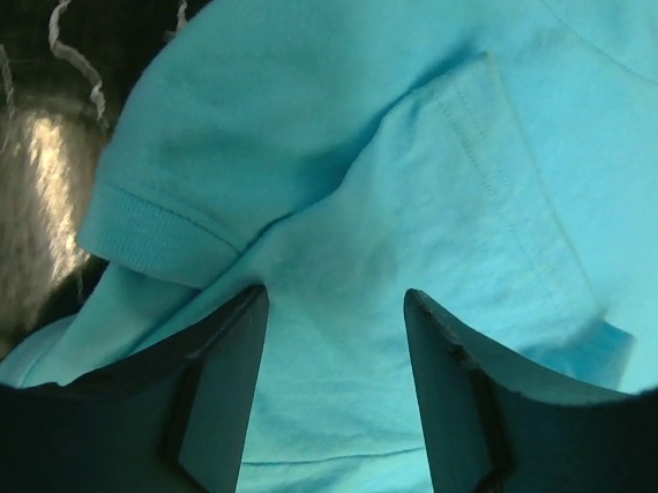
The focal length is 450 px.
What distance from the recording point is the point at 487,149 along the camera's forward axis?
0.496 feet

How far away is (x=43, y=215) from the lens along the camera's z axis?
0.12 m

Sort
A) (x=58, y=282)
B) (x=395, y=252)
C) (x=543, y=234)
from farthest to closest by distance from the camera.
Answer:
(x=543, y=234) > (x=395, y=252) > (x=58, y=282)

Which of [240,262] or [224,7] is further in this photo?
[240,262]

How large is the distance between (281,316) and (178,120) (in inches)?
2.71

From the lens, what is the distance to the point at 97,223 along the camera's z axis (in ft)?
0.41

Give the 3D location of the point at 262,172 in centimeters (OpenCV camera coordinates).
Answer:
(-1.9, -2.2, 13.2)

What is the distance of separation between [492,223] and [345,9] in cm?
8.9

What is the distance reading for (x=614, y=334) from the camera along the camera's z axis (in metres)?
0.21

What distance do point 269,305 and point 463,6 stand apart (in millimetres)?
110

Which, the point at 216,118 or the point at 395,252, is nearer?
the point at 216,118

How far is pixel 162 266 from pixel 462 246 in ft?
0.34

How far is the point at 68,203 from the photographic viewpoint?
0.409 feet

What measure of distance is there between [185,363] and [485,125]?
0.12 m

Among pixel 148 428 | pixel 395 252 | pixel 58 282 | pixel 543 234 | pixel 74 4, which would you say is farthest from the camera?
pixel 543 234

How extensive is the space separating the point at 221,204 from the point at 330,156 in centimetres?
3.6

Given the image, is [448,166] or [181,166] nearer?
[181,166]

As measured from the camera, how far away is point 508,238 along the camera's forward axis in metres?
0.17

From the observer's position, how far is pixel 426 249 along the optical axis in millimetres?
159

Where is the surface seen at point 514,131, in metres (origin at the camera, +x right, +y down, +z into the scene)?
(0.064, -0.040, 0.152)

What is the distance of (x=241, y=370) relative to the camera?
0.12m

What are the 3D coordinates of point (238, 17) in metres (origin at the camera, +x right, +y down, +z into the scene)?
(-0.023, -0.059, 0.115)

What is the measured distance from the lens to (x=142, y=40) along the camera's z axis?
11.3 cm
